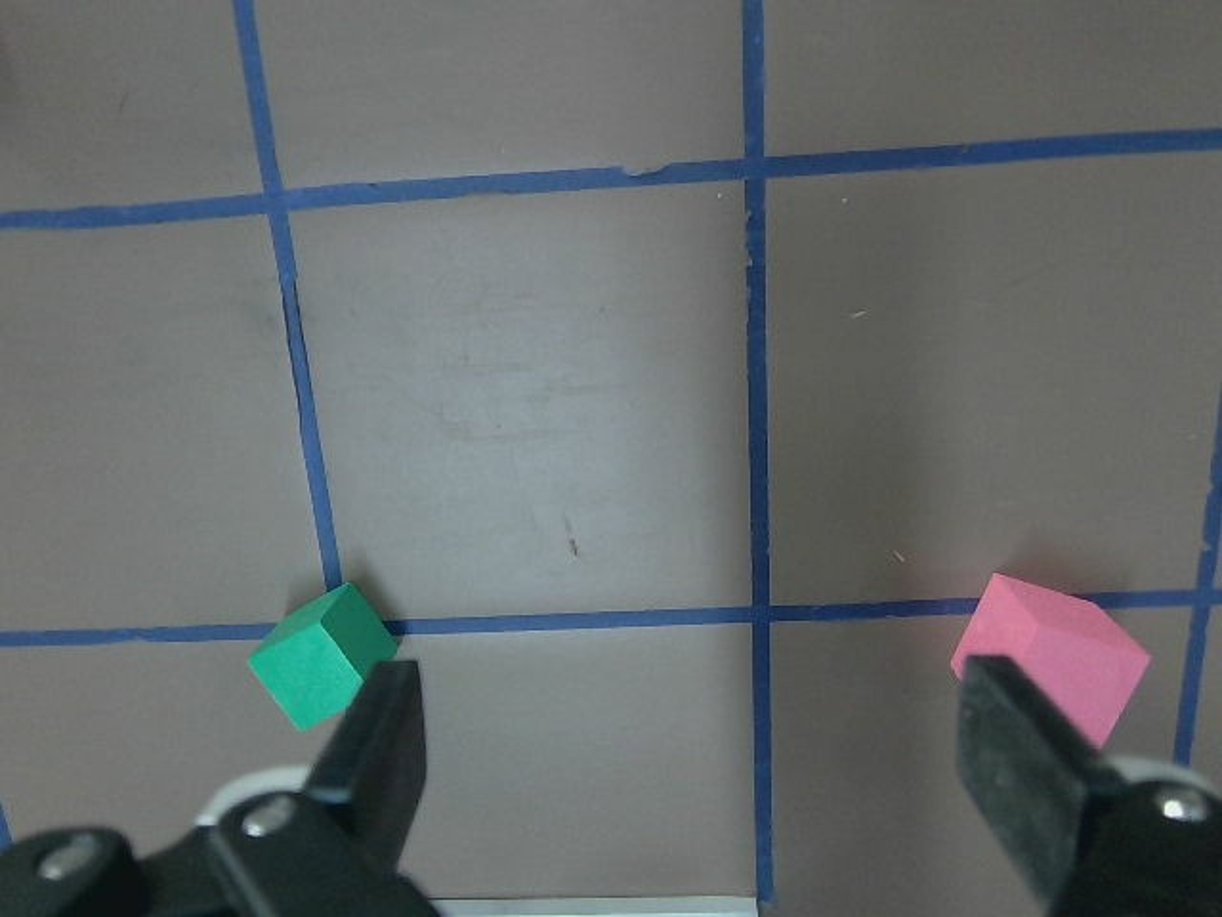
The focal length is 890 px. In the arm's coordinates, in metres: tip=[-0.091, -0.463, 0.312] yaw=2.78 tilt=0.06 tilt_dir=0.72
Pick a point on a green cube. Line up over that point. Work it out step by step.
Green cube: pixel (312, 663)
Going straight down, the gripper lands at: (678, 374)
Error right in the picture ≈ -0.189 m
Error up in the picture ≈ -0.138 m
Picture right, in the arm's axes = (cos(yaw), sin(yaw)) = (cos(2.78), sin(2.78)) = (-0.935, 0.354)
Picture up, in the arm's axes = (-sin(yaw), cos(yaw)) = (-0.354, -0.935)
Move = error right × picture right + error up × picture up = -0.189 × (-0.935, 0.354) + (-0.138) × (-0.354, -0.935) = (0.226, 0.062) m
Goal = tip + move = (-0.091, -0.463) + (0.226, 0.062) = (0.135, -0.401) m
Length of the move = √(0.226² + 0.062²) = 0.234 m
Already lined up (within 0.02 m)? 0.234 ≥ 0.02, so no
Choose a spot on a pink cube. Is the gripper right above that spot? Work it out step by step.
Pink cube: pixel (1062, 639)
Going straight down, the gripper lands at: (678, 374)
Error right in the picture ≈ 0.182 m
Error up in the picture ≈ -0.120 m
Picture right, in the arm's axes = (cos(yaw), sin(yaw)) = (cos(2.78), sin(2.78)) = (-0.935, 0.354)
Picture up, in the arm's axes = (-sin(yaw), cos(yaw)) = (-0.354, -0.935)
Move = error right × picture right + error up × picture up = 0.182 × (-0.935, 0.354) + (-0.120) × (-0.354, -0.935) = (-0.128, 0.177) m
Goal = tip + move = (-0.091, -0.463) + (-0.128, 0.177) = (-0.219, -0.286) m
Length of the move = √((-0.128)² + 0.177²) = 0.218 m
Lined up (within 0.02 m)? 0.218 ≥ 0.02, so no
